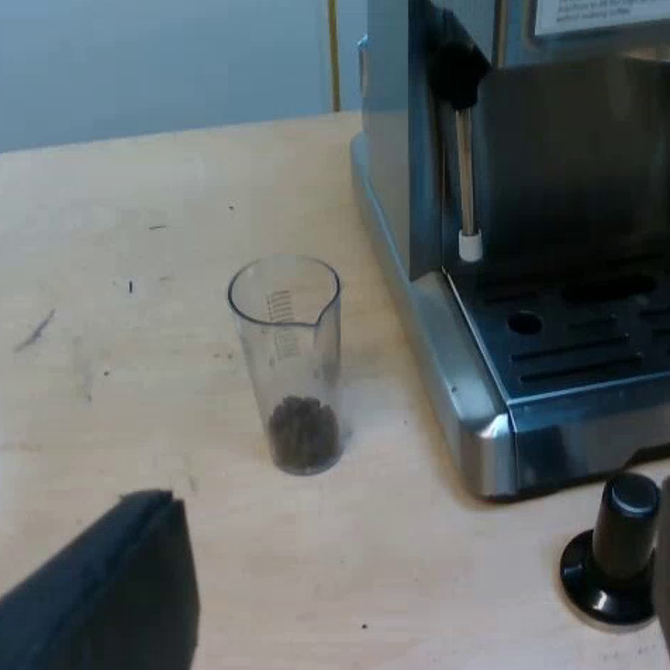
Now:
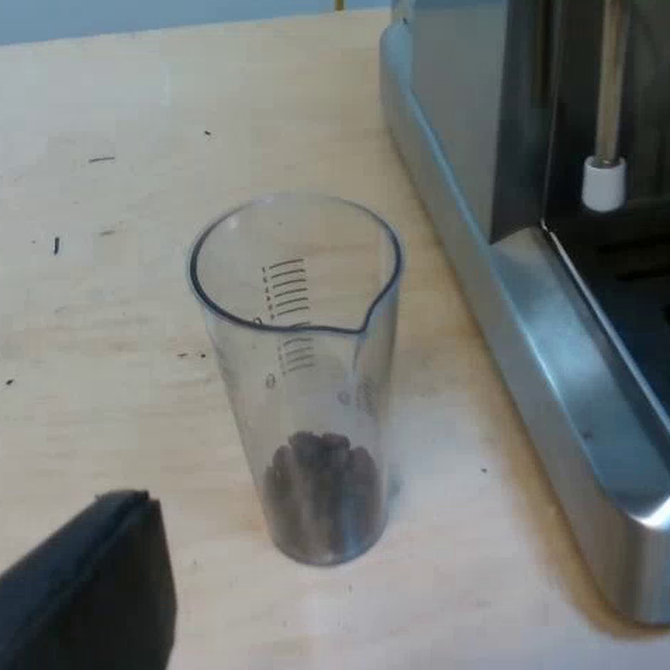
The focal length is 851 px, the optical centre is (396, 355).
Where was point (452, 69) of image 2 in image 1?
[387, 173]
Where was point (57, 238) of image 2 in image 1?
[130, 282]
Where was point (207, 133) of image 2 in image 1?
[231, 207]
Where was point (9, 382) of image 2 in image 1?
[105, 373]
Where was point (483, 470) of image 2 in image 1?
[404, 422]
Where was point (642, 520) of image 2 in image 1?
[480, 434]
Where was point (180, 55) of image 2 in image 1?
[210, 150]
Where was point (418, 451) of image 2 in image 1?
[366, 412]
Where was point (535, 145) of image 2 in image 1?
[432, 222]
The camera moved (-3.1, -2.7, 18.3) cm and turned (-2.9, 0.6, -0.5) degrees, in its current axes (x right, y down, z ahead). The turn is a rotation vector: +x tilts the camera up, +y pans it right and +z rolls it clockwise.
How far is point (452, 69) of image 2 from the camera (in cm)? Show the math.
Match in image 1: (387, 173)
Lens distortion: small
Corrected for the turn = (387, 173) rotated by (2.9, -0.6, 0.5) degrees = (380, 127)
Shift in x = 380 − 452 = -72 px
Pixels from centre = 380 − 396 = -16 px
Depth = (focal length × move right − pixels from centre × move ahead) / shift = (851 × (-3.1) − (-16) × 18.3) / (-72) = (-2638.1 − (-292.8)) / (-72) = -2345.3 / (-72) = 32.6 cm
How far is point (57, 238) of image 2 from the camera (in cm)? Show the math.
Match in image 1: (130, 282)
Lens distortion: small
Corrected for the turn = (130, 282) rotated by (2.9, -0.6, 0.5) degrees = (119, 236)
Shift in x = 119 − 57 = 62 px
Pixels from centre = 119 − 396 = -277 px
Depth = (focal length × move right − pixels from centre × move ahead) / shift = (851 × (-3.1) − (-277) × 18.3) / 62 = (-2638.1 − (-5069.1)) / 62 = 2431 / 62 = 39.2 cm
